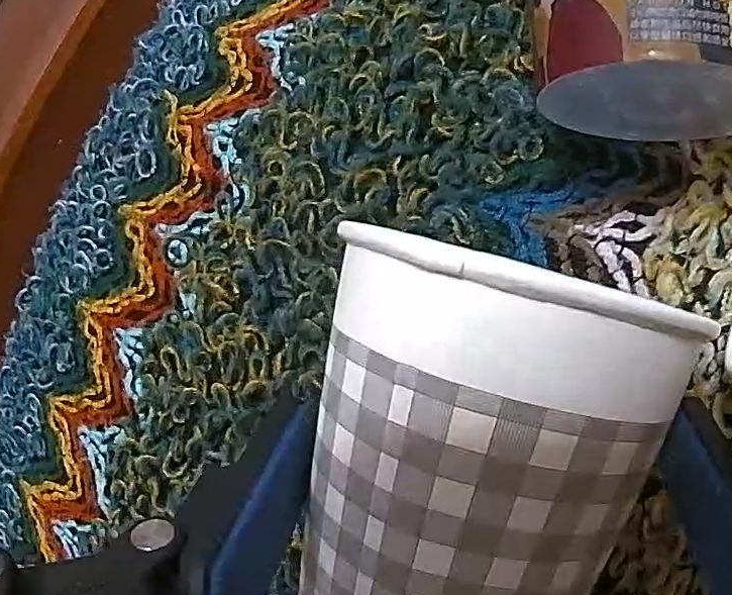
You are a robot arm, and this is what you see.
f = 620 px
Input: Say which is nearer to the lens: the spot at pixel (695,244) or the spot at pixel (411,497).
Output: the spot at pixel (411,497)
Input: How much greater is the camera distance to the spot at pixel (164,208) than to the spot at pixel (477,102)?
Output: about 4.4 centimeters
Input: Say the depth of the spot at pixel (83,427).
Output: about 20.8 centimeters
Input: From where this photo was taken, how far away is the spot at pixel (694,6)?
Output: about 9.2 centimeters
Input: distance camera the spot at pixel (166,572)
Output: about 7.5 centimeters
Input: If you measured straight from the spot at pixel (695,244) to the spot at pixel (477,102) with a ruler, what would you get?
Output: about 7.2 centimeters
